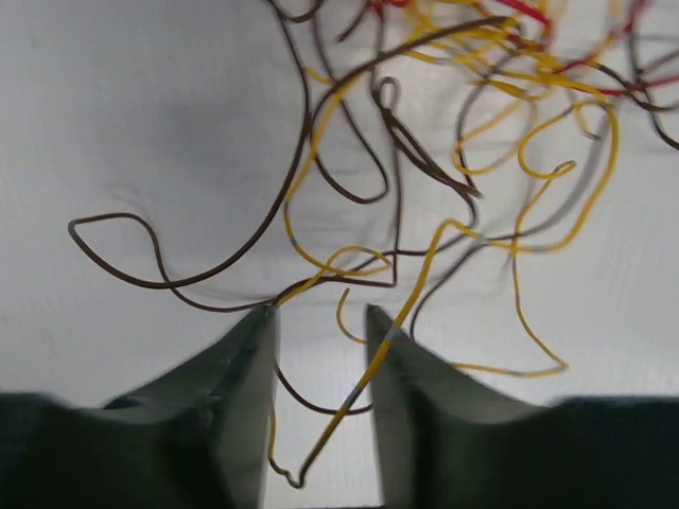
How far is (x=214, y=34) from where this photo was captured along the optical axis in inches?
6.09

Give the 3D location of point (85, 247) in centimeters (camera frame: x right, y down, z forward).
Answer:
(-10.6, -0.3, 18.8)

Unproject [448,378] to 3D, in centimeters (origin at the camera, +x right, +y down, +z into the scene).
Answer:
(2.0, 2.3, 8.6)

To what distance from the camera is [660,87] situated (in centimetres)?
16.6

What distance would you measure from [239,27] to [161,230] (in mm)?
84

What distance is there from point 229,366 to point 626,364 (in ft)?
0.665

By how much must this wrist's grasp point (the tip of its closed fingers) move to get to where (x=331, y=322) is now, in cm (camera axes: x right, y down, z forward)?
(0.2, 1.0, 5.6)

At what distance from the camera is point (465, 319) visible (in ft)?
0.674

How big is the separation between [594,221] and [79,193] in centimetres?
20.6

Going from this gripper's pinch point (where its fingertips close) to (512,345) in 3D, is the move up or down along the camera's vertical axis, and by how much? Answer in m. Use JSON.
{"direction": "down", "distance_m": 0.021}

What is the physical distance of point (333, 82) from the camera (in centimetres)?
16.2

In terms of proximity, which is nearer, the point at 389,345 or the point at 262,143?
the point at 389,345

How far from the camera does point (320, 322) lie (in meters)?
0.205

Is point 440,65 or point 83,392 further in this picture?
point 83,392

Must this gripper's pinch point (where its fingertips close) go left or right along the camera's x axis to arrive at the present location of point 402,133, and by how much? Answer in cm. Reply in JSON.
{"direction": "right", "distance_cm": 2.9}

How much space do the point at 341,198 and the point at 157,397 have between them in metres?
0.120

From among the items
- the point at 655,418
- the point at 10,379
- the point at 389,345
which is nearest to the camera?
the point at 655,418

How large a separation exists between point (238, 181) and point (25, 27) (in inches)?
3.45

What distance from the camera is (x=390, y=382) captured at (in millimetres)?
94

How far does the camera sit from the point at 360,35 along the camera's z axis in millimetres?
156

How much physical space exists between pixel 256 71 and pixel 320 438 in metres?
0.175

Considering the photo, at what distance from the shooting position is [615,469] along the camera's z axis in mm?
30

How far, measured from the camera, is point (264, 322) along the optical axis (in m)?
0.123

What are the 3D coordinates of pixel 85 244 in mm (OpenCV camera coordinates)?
(-106, -4, 188)

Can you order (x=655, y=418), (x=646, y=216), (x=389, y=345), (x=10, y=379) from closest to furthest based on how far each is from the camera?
(x=655, y=418), (x=389, y=345), (x=646, y=216), (x=10, y=379)

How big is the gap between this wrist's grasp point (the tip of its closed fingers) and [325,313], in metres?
0.055

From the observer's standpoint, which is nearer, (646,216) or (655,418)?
(655,418)
